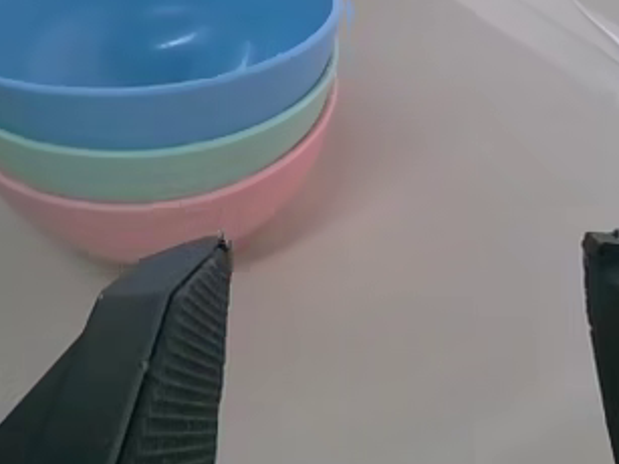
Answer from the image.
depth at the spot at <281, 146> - 9.8 inches.
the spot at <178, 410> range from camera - 3.0 inches.
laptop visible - No.
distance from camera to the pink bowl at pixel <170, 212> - 9.6 inches.
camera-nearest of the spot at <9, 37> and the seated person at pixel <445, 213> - Not in this picture.
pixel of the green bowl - <156, 160>
